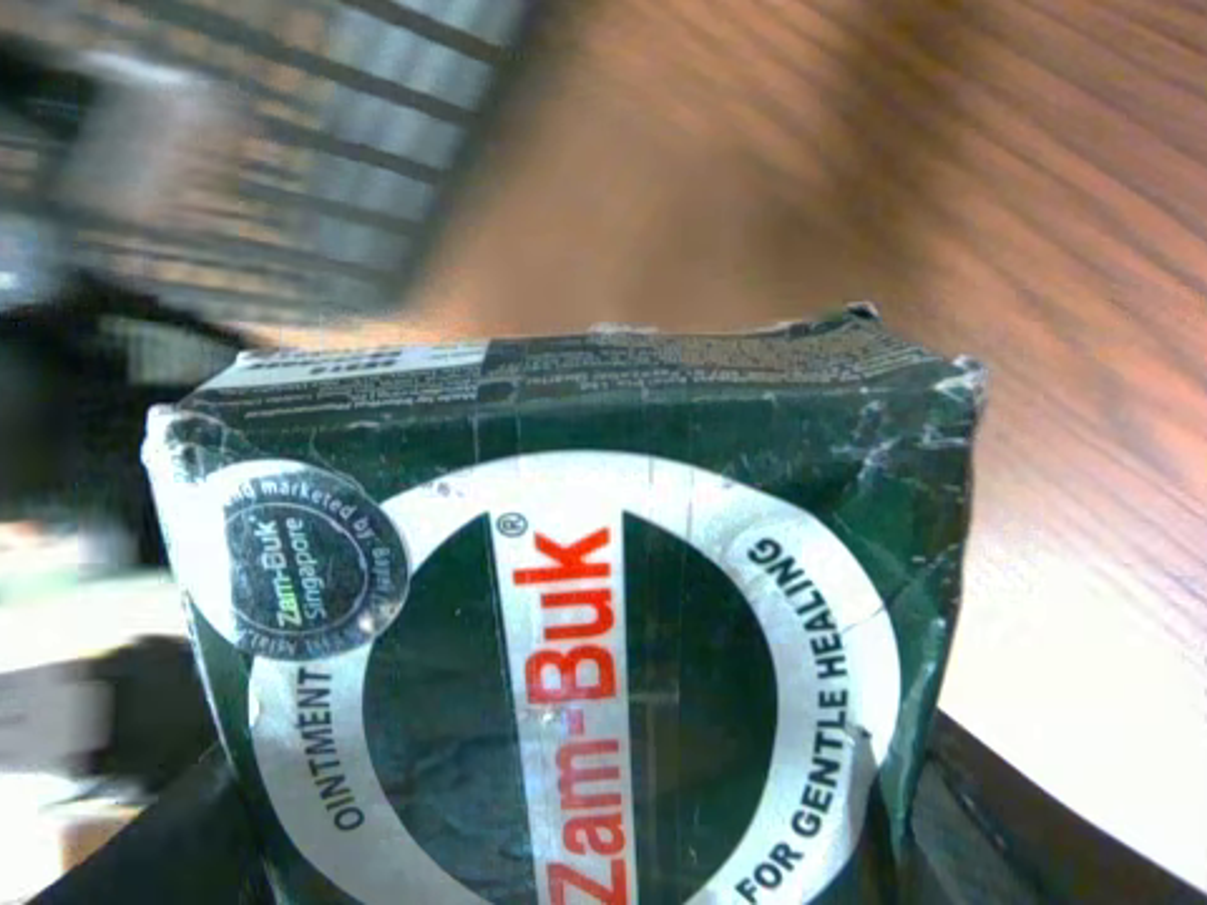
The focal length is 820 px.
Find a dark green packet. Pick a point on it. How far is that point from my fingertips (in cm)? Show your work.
Where the fingertips would meet: pixel (551, 748), depth ≈ 9.5 cm
Dark green packet: pixel (569, 556), depth ≈ 6.3 cm
Forward = object depth - fingertip depth = 6.3 - 9.5 = -3.2 cm
Right of the fingertips ≈ 0.1 cm
Down from the fingertips ≈ -2.7 cm
Distance = sqrt(forward^2 + right^2 + down^2) = sqrt((-3.2)^2 + 0.1^2 + (-2.7)^2) = 4.2 cm
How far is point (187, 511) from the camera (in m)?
0.063
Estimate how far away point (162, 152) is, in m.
0.221
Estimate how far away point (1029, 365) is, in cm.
22.7
